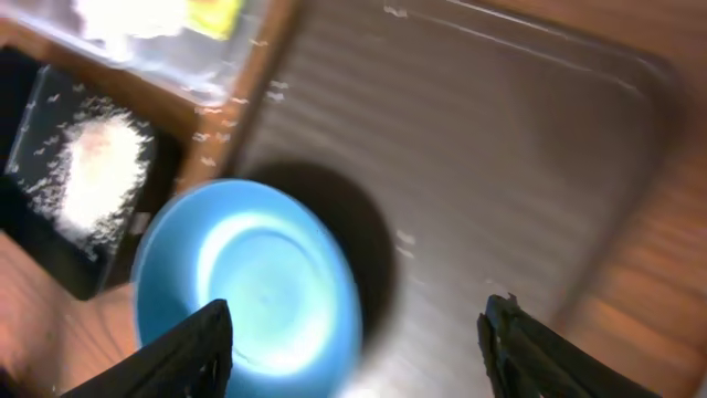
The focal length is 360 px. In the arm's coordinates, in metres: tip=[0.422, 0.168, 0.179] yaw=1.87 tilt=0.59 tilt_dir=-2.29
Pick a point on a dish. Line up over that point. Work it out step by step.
Dish: at (249, 293)
Going straight down, the gripper lands at: (433, 260)
Gap right in the image: about -0.162 m
Gap up in the image: about -0.037 m
Image right, in the arm's axes = (cos(yaw), sin(yaw)) = (cos(1.87), sin(1.87)) = (-0.295, 0.956)
Image up, in the arm's axes = (-sin(yaw), cos(yaw)) = (-0.956, -0.295)
Move = gap right * image right + gap up * image up = -0.162 * (-0.295, 0.956) + (-0.037) * (-0.956, -0.295) = (0.083, -0.144) m
New position = tip + move = (0.422, 0.168) + (0.083, -0.144) = (0.505, 0.024) m
Length of the move = sqrt(0.083^2 + (-0.144)^2) = 0.166 m
Lined up to begin with (within 0.02 m)? 0.166 >= 0.02, so no
